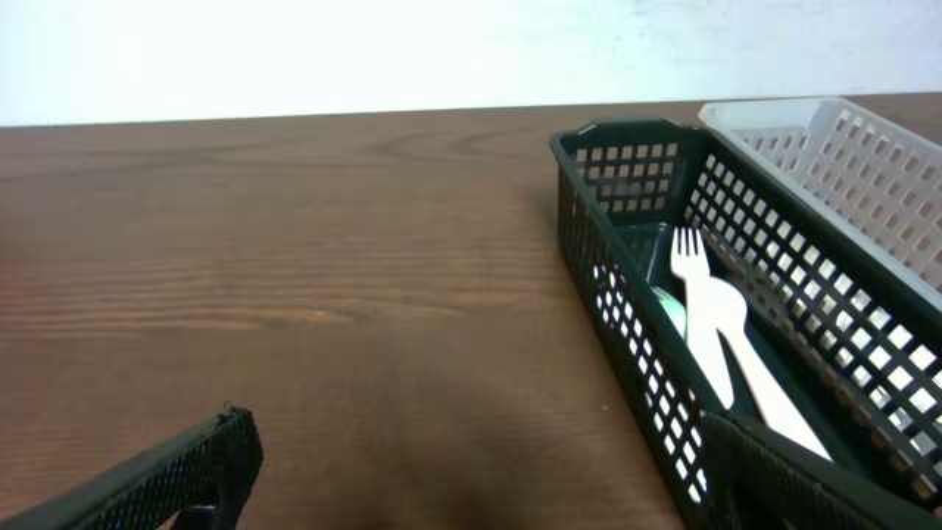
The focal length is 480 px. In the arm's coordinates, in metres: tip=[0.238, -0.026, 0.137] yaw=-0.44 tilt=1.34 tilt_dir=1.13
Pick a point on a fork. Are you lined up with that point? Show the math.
Fork: pixel (698, 312)
Where the gripper would land, going straight down: below the picture
Error right in the picture ≈ 0.149 m
Error up in the picture ≈ 0.171 m
Picture right, in the arm's axes = (cos(yaw), sin(yaw)) = (cos(-0.44), sin(-0.44)) = (0.905, -0.426)
Picture up, in the arm's axes = (-sin(yaw), cos(yaw)) = (0.426, 0.905)
Move = error right * picture right + error up * picture up = 0.149 * (0.905, -0.426) + 0.171 * (0.426, 0.905) = (0.208, 0.091) m
New position = tip + move = (0.238, -0.026) + (0.208, 0.091) = (0.446, 0.065) m
Length of the move = sqrt(0.208^2 + 0.091^2) = 0.227 m
Lined up (within 0.02 m)? 0.227 >= 0.02, so no
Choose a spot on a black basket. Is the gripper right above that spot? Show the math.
Black basket: pixel (633, 324)
Where the gripper would land, going straight down: below the picture
Error right in the picture ≈ 0.084 m
Error up in the picture ≈ 0.120 m
Picture right, in the arm's axes = (cos(yaw), sin(yaw)) = (cos(-0.44), sin(-0.44)) = (0.905, -0.426)
Picture up, in the arm's axes = (-sin(yaw), cos(yaw)) = (0.426, 0.905)
Move = error right * picture right + error up * picture up = 0.084 * (0.905, -0.426) + 0.120 * (0.426, 0.905) = (0.127, 0.073) m
New position = tip + move = (0.238, -0.026) + (0.127, 0.073) = (0.365, 0.047) m
Length of the move = sqrt(0.127^2 + 0.073^2) = 0.146 m
Lined up (within 0.02 m)? 0.146 >= 0.02, so no
